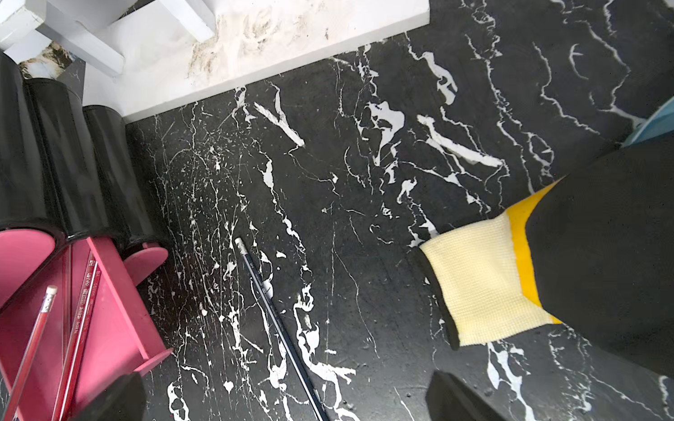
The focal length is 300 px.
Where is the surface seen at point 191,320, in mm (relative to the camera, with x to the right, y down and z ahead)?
(-162, 114, 311)

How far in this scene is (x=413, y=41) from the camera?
0.966 ft

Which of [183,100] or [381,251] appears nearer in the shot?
[381,251]

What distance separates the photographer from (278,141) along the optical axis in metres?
0.317

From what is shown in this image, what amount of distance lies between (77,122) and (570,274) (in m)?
0.432

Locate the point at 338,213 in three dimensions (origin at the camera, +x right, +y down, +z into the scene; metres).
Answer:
(-0.001, 0.003, 0.287)

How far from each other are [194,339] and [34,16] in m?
0.320

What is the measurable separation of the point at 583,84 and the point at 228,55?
1.058 ft

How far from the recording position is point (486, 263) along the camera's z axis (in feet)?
0.783

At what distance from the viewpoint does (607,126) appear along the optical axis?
0.812 feet

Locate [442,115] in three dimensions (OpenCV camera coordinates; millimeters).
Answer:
(86, -75, 277)

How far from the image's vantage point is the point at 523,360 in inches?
9.32

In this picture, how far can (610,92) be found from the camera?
0.251 metres

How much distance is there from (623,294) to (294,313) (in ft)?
0.733

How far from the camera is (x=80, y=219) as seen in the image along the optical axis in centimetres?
23.1

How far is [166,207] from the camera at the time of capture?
345mm

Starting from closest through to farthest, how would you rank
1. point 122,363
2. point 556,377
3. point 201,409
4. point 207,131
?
point 556,377, point 122,363, point 201,409, point 207,131

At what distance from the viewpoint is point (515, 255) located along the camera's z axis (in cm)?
22.5

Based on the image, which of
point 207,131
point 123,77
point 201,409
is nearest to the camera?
point 201,409

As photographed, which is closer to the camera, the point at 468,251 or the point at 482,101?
the point at 468,251

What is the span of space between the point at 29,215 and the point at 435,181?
0.320 metres

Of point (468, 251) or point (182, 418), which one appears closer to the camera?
point (468, 251)

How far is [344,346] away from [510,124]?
0.215 metres
